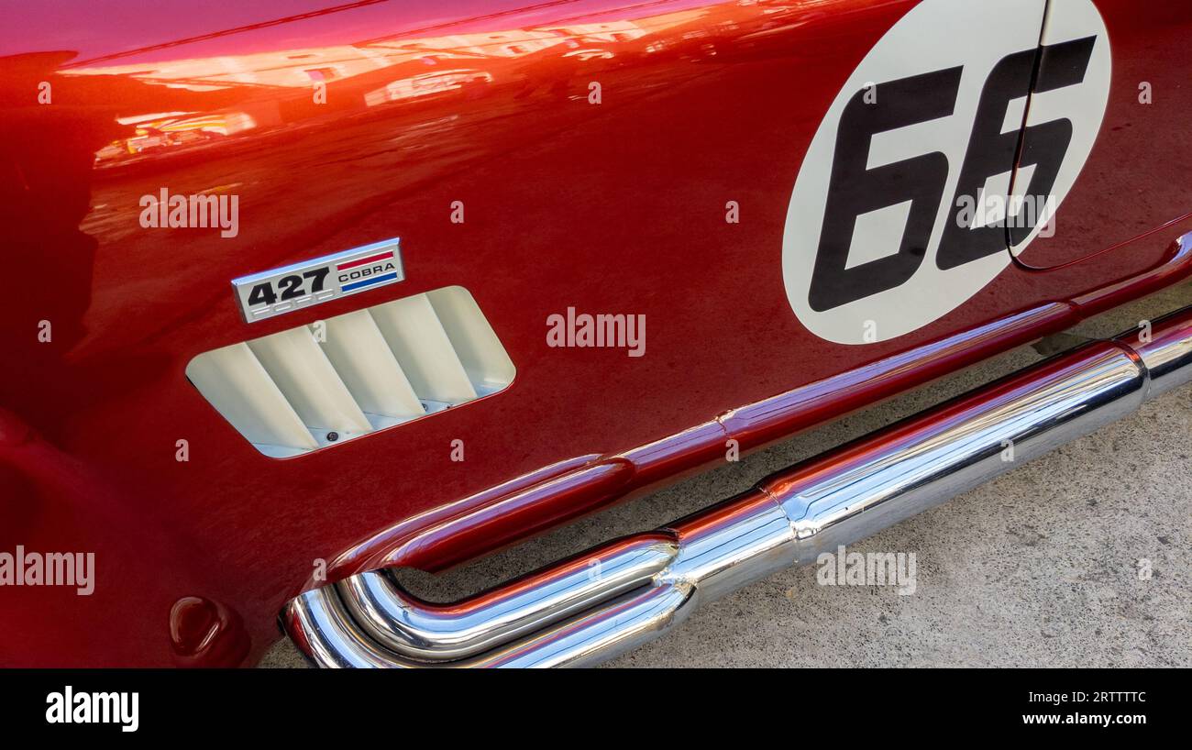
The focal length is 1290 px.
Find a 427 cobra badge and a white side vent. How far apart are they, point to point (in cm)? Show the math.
427 cobra badge: at (318, 281), depth: about 118.8 cm
White side vent: at (356, 372), depth: about 130.1 cm
Difference in the image plane: about 8.6 cm
Depth difference = 130.1 - 118.8 = 11.3 cm
Straight-line distance = sqrt(difference in the image plane^2 + depth difference^2) = sqrt(8.6^2 + 11.3^2) = 14.2 cm
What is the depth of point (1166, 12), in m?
1.517
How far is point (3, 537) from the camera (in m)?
1.130
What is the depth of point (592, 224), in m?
1.295
